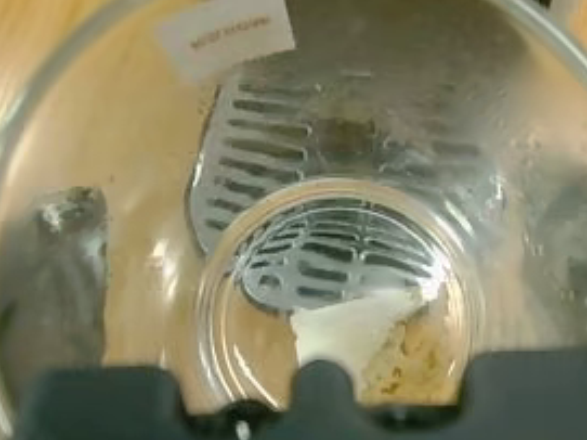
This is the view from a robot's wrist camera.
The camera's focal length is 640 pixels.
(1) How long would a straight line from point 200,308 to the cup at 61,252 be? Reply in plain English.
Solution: Point 200,308 and the cup at 61,252 sit about 3.7 cm from each other.
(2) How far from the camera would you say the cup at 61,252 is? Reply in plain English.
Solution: The distance from the camera to the cup at 61,252 is 10.3 cm.
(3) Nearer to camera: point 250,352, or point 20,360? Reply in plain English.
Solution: Between point 250,352 and point 20,360, the one more in the foreground is point 20,360.
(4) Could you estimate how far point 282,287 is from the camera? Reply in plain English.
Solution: Judging by eye, point 282,287 is 13.7 cm from the camera.
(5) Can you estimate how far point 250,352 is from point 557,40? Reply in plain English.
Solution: In the real scene, point 557,40 and point 250,352 are separated by 8.4 cm, point to point.
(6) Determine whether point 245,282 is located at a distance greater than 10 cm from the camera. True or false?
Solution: True.
